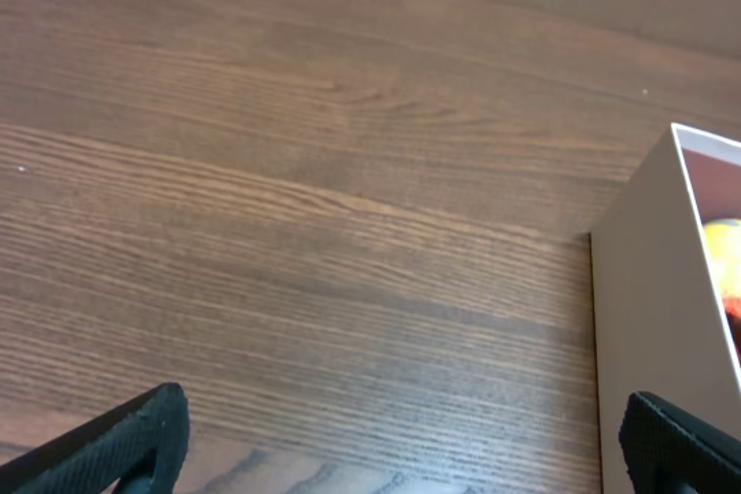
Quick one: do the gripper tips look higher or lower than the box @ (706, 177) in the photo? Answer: lower
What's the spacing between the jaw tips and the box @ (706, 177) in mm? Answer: 247 millimeters
